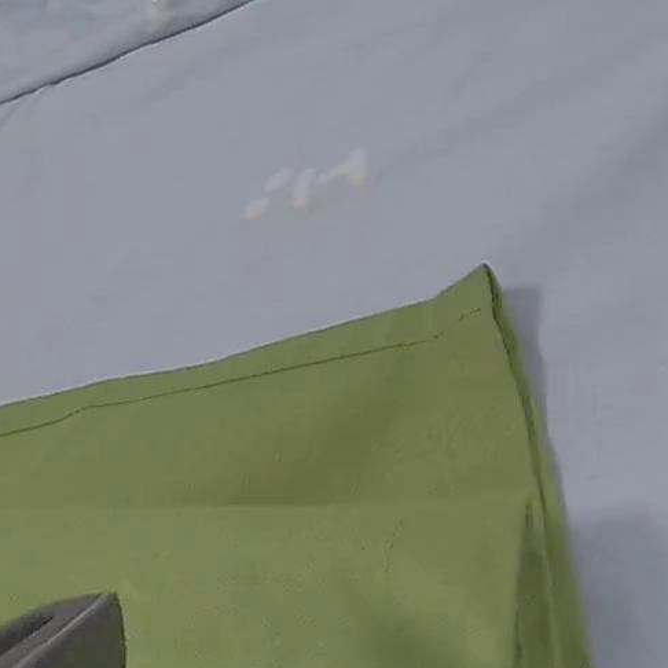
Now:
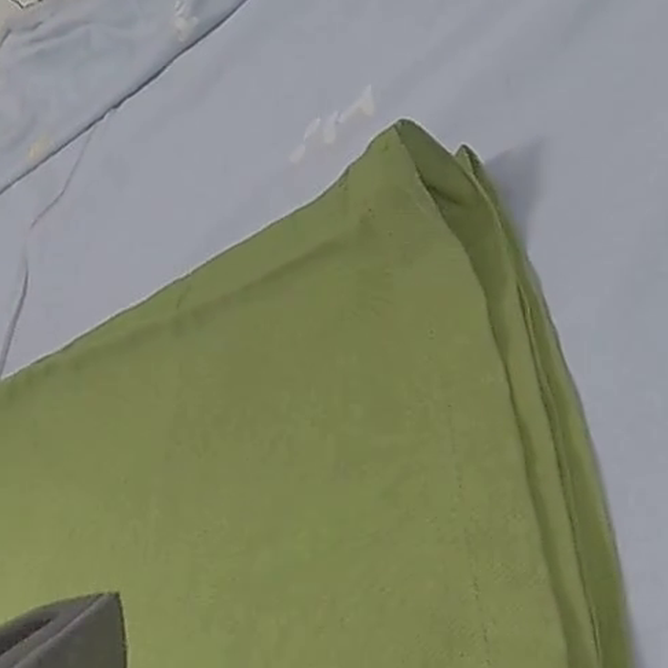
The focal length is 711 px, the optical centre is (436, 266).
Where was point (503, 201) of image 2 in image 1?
[527, 350]
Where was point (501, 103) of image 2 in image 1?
[536, 220]
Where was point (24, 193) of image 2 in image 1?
out of view
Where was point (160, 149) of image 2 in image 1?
[90, 147]
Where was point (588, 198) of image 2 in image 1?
[645, 379]
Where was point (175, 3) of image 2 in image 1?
out of view
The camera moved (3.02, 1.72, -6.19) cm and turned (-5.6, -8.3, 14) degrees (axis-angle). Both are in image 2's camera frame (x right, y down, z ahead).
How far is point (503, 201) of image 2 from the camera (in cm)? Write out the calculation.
In image 1: (527, 350)
Lens distortion: small
Corrected for the turn = (527, 350) rotated by (5.6, 8.3, -14) degrees = (642, 244)
Disparity in x = 642 - 503 = 139 px
Pixels from centre = 642 - 436 = 206 px
Depth = (focal length · move right - pixels from centre · move ahead) / disparity = (711 · 3.02 - 206 · (-6.19)) / 139 = (2147.22 - (-1275.14)) / 139 = 3422.36 / 139 = 24.6 cm
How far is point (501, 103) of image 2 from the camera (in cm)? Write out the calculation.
In image 1: (536, 220)
Lens distortion: small
Corrected for the turn = (536, 220) rotated by (5.6, 8.3, -14) degrees = (621, 111)
Disparity in x = 621 - 501 = 120 px
Pixels from centre = 621 - 436 = 185 px
Depth = (focal length · move right - pixels from centre · move ahead) / disparity = (711 · 3.02 - 185 · (-6.19)) / 120 = (2147.22 - (-1145.15)) / 120 = 3292.37 / 120 = 27.4 cm
